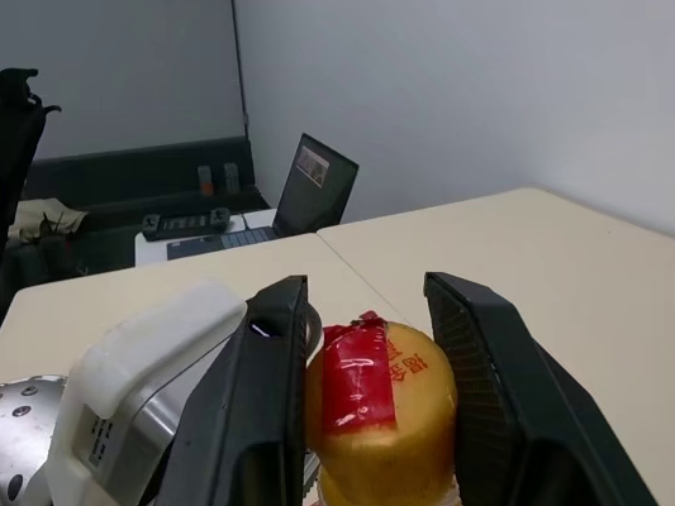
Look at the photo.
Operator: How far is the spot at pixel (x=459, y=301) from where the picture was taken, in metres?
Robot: 0.086 m
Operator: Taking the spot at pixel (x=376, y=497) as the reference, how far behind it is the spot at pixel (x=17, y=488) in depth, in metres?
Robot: 0.076 m
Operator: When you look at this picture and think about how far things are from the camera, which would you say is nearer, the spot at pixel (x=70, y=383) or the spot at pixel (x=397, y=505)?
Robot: the spot at pixel (x=397, y=505)
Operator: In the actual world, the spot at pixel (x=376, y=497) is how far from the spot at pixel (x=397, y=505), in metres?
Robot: 0.003 m
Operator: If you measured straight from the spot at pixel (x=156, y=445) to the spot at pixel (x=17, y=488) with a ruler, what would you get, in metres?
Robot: 0.085 m
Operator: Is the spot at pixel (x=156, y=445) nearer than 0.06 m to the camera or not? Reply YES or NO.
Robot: NO
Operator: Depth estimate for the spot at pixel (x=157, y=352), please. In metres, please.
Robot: 0.107 m
